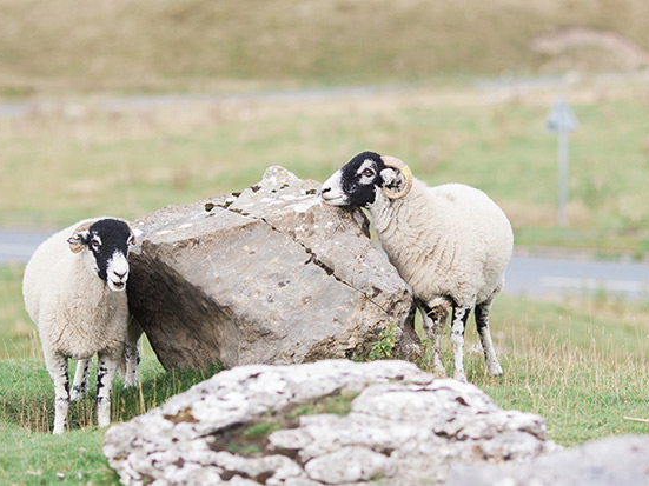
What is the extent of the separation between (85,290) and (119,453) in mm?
4764

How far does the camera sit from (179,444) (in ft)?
42.0

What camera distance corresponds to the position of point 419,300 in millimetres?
19351

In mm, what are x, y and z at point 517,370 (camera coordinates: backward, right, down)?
(-20778, 2286, 1506)

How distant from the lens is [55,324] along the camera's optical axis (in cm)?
1793

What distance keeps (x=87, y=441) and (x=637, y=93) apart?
6055cm

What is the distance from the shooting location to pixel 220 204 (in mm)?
20542

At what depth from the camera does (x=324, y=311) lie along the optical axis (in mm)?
17688

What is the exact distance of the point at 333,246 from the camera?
61.1 ft

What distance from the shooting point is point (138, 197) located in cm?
5640

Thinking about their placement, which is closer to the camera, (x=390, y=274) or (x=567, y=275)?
(x=390, y=274)

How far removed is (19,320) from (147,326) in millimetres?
13501

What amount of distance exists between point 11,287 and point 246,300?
69.8 ft

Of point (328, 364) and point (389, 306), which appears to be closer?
point (328, 364)

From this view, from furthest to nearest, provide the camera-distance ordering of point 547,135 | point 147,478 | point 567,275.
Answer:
point 547,135, point 567,275, point 147,478

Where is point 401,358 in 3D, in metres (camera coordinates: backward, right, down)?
(-18.24, 0.80, 1.20)

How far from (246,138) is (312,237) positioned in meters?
48.5

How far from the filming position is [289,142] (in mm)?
64888

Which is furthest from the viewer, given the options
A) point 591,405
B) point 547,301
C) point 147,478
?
point 547,301

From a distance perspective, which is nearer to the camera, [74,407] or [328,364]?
[328,364]

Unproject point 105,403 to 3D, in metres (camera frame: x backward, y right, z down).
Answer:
(-18.39, -2.29, 1.68)

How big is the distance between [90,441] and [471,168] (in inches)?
1661

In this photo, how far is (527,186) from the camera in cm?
5326
